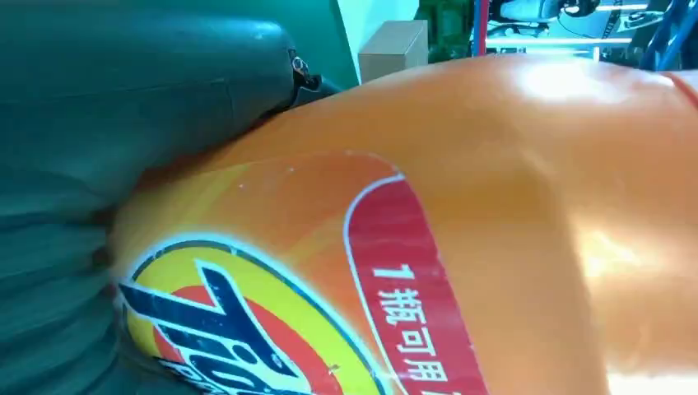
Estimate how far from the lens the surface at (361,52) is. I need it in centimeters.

~87.1 cm

